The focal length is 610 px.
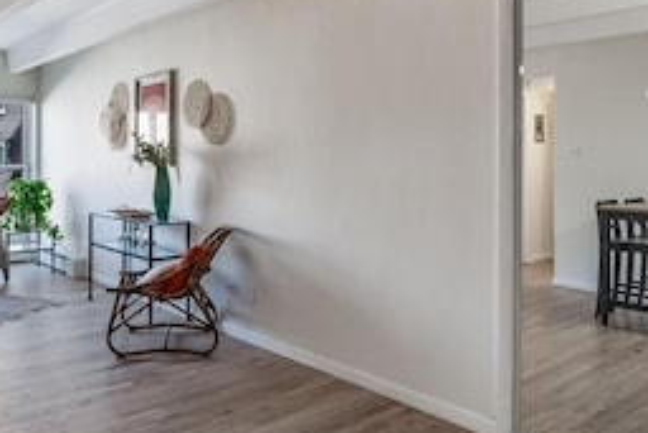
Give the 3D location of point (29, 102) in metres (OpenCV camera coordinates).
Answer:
(-3.82, -1.46, 7.20)

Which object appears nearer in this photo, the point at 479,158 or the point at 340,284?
the point at 479,158

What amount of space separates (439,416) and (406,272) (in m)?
0.72

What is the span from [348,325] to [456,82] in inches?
60.8

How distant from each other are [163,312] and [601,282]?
10.4 feet

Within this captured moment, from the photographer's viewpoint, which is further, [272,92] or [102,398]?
[272,92]

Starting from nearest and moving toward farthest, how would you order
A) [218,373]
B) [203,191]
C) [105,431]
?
[105,431] → [218,373] → [203,191]

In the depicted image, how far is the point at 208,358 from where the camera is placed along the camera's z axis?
4007mm

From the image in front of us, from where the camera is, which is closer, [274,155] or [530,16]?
[530,16]

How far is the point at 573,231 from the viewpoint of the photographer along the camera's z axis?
332cm

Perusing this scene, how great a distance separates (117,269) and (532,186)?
4.07m

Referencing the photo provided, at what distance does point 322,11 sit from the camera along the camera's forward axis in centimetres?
371

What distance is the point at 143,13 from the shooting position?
481cm

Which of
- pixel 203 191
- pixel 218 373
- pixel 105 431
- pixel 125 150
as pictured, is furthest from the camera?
pixel 125 150

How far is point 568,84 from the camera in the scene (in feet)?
10.4

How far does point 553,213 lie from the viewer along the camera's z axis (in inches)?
130

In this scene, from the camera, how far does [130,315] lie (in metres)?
4.83

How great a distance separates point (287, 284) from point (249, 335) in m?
0.56

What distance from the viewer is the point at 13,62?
6847 mm

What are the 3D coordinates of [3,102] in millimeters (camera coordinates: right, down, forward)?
(-4116, -1448, 7099)

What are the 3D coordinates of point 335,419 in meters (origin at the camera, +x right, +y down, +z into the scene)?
(0.01, 0.98, 3.22)

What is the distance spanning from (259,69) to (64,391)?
7.82 ft

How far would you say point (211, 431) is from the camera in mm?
2976
